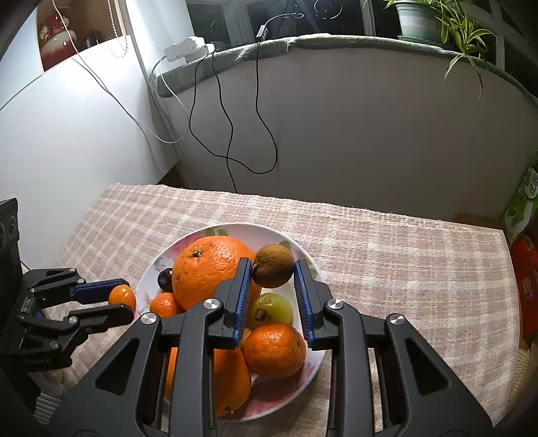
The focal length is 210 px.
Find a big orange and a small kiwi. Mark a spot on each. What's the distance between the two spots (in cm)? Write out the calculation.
Big orange: pixel (210, 261), depth ≈ 13.8 cm
Small kiwi: pixel (273, 261), depth ≈ 11.5 cm
Gap across the image ≈ 4.4 cm
Depth gap = 13.8 - 11.5 = 2.3 cm
Total distance = √(gap across the image² + depth gap²) = √(4.4² + 2.3²) = 5.0 cm
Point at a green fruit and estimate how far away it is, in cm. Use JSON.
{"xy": [271, 307], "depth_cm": 13.5}
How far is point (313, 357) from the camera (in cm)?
10.8
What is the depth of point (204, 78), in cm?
42.6
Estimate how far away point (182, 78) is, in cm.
44.3
